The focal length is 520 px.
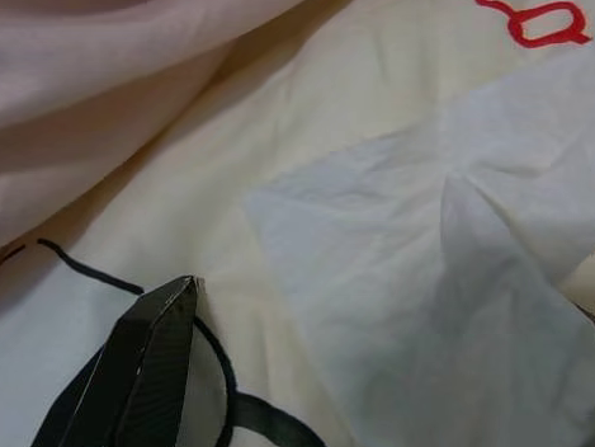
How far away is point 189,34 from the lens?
12.5 centimetres

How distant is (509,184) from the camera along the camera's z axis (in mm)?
100

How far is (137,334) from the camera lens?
0.085 m

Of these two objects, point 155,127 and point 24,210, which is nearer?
point 24,210

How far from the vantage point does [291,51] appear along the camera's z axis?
0.155 meters

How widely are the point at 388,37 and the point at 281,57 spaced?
33 mm

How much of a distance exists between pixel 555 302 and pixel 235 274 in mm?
65

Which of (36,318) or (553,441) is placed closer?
(553,441)

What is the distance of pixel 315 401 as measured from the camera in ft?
0.310

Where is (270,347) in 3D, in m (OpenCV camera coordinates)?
(-0.005, 0.025, 0.104)

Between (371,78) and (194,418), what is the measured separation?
0.306 ft

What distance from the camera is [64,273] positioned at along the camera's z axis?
127 millimetres

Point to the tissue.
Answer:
(471,309)

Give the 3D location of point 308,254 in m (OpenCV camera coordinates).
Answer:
(0.003, 0.007, 0.111)

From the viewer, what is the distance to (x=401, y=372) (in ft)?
0.299

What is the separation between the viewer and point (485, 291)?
0.088 m

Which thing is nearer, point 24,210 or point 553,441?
point 553,441

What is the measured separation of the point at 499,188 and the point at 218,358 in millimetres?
67
